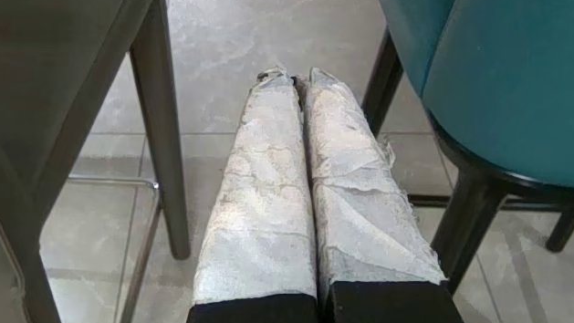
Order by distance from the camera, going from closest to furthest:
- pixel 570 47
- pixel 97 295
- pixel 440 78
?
pixel 570 47 < pixel 440 78 < pixel 97 295

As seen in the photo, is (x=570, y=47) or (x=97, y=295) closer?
(x=570, y=47)

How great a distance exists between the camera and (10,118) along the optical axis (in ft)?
1.315

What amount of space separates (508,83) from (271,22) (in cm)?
127.6

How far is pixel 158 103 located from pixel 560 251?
766 mm

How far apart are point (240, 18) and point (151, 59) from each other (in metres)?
0.937

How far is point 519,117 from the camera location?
1.262 feet

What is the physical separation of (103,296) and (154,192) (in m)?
0.222

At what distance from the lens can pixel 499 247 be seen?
1.092 m

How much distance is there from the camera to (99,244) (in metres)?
1.029

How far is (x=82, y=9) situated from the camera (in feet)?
1.664

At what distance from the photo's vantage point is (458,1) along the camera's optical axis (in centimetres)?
38.4

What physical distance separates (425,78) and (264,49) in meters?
1.079

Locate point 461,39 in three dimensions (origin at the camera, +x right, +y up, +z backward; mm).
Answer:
(112, 79, -389)

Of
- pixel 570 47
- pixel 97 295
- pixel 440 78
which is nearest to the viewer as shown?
pixel 570 47

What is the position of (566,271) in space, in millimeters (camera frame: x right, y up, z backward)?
(476, -187, -1065)

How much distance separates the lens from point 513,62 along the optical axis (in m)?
0.360

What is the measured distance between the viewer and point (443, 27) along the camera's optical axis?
0.457m

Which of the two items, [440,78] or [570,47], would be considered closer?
[570,47]

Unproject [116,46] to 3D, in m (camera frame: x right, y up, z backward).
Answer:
(-0.149, 0.100, -0.505)

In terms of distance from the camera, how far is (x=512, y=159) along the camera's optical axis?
41.5 centimetres

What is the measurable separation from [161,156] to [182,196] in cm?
10.9
